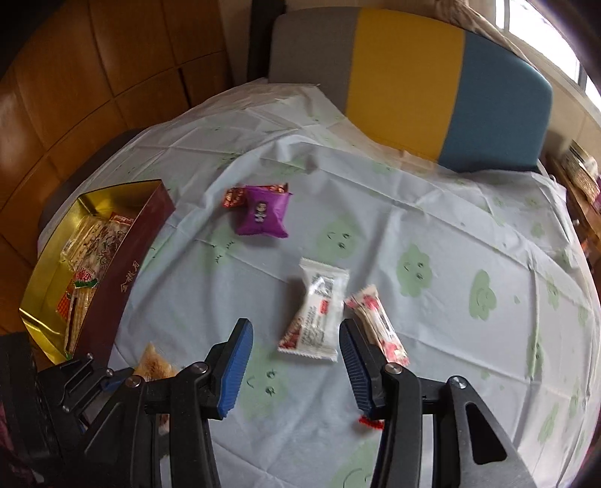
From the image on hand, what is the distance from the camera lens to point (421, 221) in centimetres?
26.0

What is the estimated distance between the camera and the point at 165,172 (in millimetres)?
361

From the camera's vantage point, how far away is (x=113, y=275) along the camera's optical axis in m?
0.190

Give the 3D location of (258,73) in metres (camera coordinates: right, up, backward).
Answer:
(-0.172, 0.889, -0.807)

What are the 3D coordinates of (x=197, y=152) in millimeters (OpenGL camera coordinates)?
(-189, 213, -383)

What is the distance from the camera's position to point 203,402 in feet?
0.200

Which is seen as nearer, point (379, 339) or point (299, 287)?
point (379, 339)

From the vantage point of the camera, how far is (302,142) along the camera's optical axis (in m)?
0.370

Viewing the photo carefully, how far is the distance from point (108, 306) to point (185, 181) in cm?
23.0

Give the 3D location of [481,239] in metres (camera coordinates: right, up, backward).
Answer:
(0.255, 0.031, -0.239)

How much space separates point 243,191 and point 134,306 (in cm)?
19.3

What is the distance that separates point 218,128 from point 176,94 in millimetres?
831

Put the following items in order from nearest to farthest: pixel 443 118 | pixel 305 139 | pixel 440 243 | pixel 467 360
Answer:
pixel 467 360, pixel 440 243, pixel 305 139, pixel 443 118

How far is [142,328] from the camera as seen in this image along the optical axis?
0.659 feet

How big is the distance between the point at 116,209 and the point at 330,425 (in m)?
0.437

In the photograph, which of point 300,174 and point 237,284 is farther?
point 300,174

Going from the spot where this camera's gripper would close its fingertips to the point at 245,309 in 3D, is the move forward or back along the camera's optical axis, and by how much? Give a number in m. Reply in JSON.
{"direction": "forward", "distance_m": 0.082}

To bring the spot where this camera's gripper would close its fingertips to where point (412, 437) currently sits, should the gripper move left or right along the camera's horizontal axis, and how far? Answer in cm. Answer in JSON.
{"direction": "right", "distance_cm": 3.0}

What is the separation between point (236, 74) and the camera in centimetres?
104.9

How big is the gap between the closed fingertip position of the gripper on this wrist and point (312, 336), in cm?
6.3

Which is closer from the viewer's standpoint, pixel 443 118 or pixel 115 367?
pixel 115 367

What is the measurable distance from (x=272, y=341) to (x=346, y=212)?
172 mm

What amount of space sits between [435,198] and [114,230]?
468 mm

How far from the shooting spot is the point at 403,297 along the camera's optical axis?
0.694 ft

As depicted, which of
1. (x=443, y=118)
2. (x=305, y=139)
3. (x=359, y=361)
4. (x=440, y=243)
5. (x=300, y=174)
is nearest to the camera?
(x=359, y=361)

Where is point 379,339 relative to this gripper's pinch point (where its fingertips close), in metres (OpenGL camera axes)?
(0.071, -0.029, -0.051)

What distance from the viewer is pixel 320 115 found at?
1.939 ft
